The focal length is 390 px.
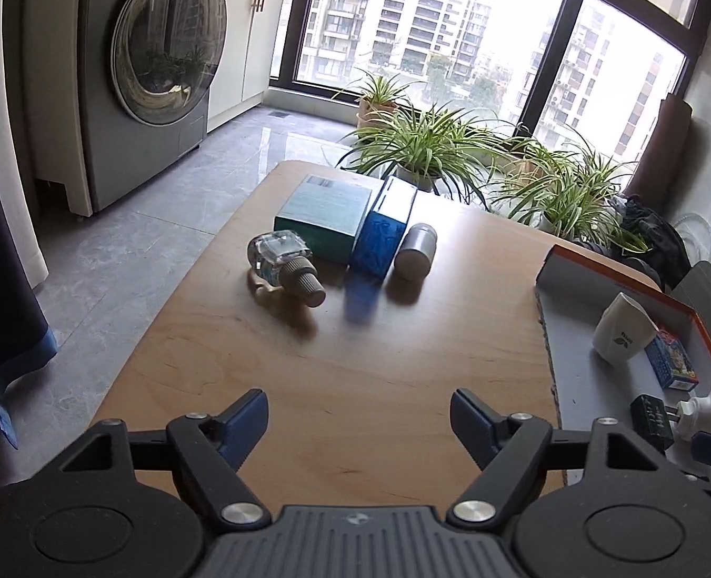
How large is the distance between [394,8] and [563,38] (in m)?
0.805

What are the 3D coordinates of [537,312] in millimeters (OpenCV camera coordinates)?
(176, 22, 353)

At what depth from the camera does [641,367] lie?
1.054 ft

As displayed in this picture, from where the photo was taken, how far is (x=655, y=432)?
234 millimetres

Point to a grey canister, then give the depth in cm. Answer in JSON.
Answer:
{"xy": [415, 252], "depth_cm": 32.8}

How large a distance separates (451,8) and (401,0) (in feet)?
0.768

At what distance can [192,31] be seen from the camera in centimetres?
89.6

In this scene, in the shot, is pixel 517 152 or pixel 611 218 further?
pixel 517 152

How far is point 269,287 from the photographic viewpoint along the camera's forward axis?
0.305 m

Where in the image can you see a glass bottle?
(283, 266)

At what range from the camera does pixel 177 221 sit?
38.26 inches

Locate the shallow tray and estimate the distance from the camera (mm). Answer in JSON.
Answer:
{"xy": [573, 363], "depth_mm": 307}

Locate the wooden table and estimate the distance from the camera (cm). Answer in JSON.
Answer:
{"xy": [341, 347], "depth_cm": 27.4}

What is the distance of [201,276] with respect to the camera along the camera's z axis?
0.978 feet

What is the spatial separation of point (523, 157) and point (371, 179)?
1450mm

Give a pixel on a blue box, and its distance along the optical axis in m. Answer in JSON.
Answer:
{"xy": [383, 229], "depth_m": 0.308}

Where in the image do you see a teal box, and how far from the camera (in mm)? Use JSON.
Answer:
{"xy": [328, 210], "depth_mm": 348}

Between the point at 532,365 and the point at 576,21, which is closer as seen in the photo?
the point at 532,365

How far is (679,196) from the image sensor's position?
1.319 meters

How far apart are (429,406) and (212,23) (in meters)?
1.240

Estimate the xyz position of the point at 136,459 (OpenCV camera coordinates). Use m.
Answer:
(-0.056, 0.043, 0.082)

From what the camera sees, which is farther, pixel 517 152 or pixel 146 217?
pixel 517 152

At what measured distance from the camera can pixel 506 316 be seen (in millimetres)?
339
